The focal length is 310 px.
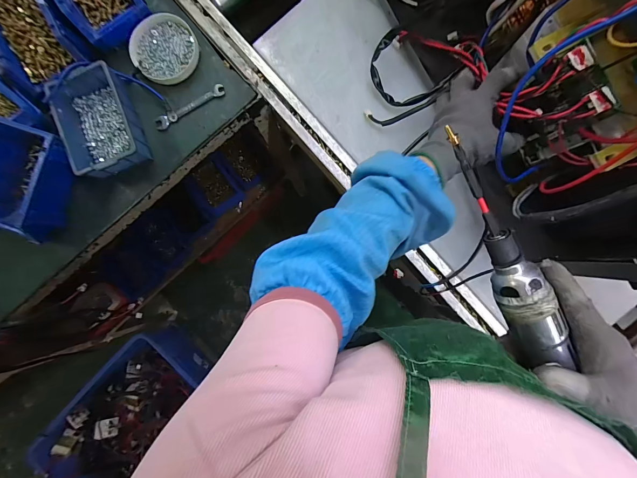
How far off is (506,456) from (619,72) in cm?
38.2

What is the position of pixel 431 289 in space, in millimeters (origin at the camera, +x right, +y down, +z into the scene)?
(177, 80, 486)

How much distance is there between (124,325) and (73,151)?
0.70 metres

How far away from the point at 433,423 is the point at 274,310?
0.13 meters

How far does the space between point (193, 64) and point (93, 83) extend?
153mm

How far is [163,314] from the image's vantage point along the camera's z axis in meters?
1.24

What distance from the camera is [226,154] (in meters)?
0.84

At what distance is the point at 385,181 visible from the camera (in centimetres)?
31.5

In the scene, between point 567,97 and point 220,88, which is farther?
point 220,88

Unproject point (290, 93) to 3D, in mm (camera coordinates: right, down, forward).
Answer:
(-46, -241, 511)

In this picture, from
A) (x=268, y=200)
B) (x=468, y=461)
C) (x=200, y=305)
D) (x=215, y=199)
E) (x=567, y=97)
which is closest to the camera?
(x=468, y=461)

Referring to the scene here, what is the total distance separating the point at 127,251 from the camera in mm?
947

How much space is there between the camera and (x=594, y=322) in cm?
24.7

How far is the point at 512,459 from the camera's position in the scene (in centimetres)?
16.1

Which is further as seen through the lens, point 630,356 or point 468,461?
point 630,356

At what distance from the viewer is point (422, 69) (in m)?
0.48

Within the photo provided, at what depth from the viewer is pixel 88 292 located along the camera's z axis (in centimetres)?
84.5

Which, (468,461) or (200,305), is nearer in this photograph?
(468,461)

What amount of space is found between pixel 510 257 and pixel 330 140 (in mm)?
338

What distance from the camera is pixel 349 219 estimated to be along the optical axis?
30.2cm

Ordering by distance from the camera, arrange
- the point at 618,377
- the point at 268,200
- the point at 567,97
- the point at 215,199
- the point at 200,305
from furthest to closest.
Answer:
the point at 200,305 > the point at 268,200 > the point at 215,199 > the point at 567,97 > the point at 618,377

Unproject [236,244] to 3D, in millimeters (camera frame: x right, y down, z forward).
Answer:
(-362, 22, 1363)

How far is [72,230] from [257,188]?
46.7 centimetres
